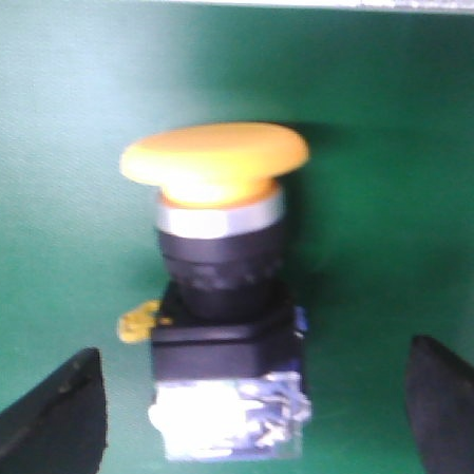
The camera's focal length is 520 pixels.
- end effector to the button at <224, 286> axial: 1.0 centimeters
